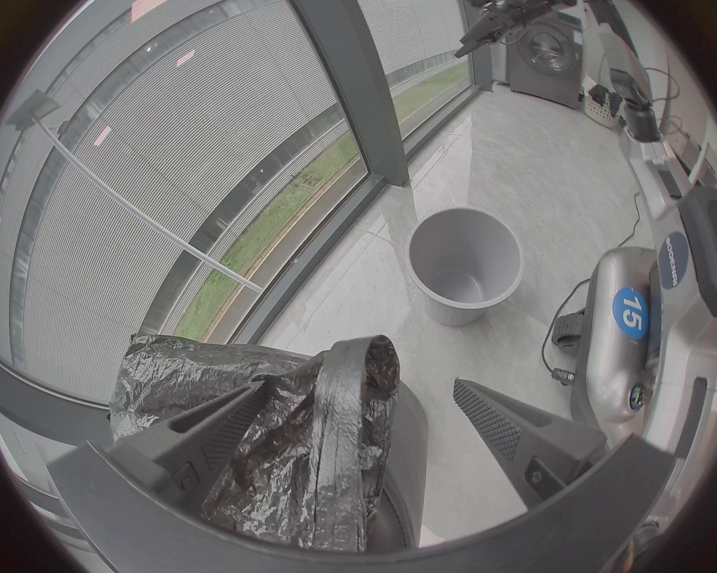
Query: Find which of pixel (307,313) and pixel (495,369) lies farther from the camera.
A: pixel (495,369)
B: pixel (307,313)
Result: B
Query: Give the depth of pixel (179,230) relative to the camera.
A: 66.3 centimeters
B: 40.3 centimeters
Result: B
Query: i need the depth for pixel (258,131)
A: 88.5 centimeters
B: 184.2 centimeters
C: 42.5 centimeters
Result: C
Query: Not the pixel distance, the real one: how far is pixel (495,369) from pixel (375,210)?
A: 183.2 centimeters
B: 69.6 centimeters
C: 112.9 centimeters
Result: B
Query: Please give distance of pixel (515,210) from pixel (408,323).
A: 95.0 centimeters
B: 57.3 centimeters
Result: B
Query: Pixel (375,210) vs pixel (408,323): is the first one farther from the camera?
A: Yes
B: No
Result: A
